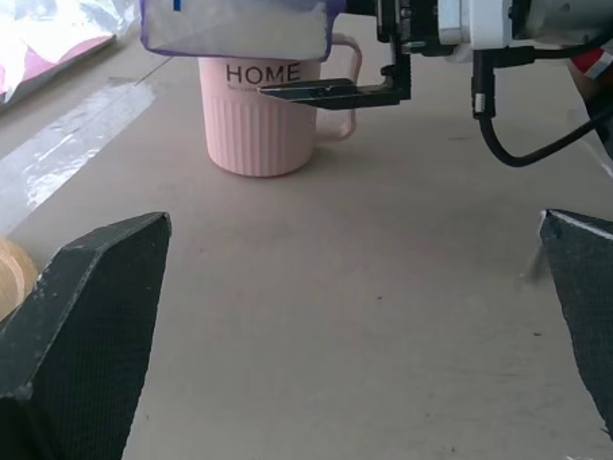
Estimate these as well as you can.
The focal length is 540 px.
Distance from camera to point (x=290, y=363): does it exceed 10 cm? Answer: yes
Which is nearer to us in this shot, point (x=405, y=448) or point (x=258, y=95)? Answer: point (x=405, y=448)
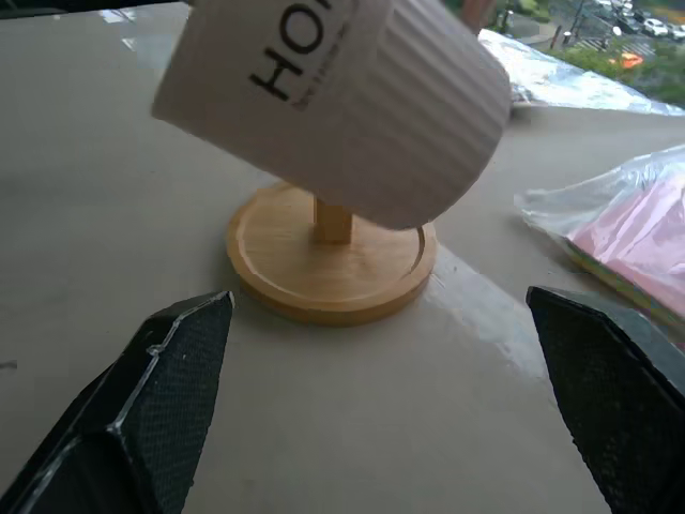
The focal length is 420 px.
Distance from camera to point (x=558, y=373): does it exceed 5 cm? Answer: yes
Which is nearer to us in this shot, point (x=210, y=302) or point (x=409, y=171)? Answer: point (x=210, y=302)
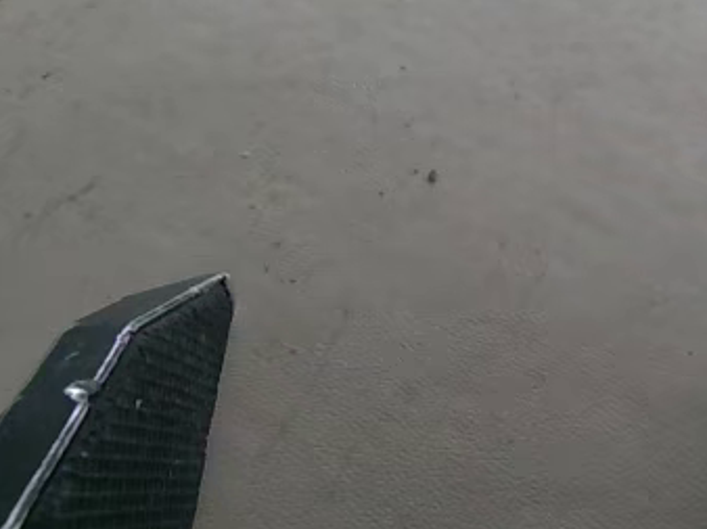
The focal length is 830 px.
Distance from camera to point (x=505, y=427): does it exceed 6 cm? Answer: yes
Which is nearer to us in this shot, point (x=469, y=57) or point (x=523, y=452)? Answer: point (x=523, y=452)
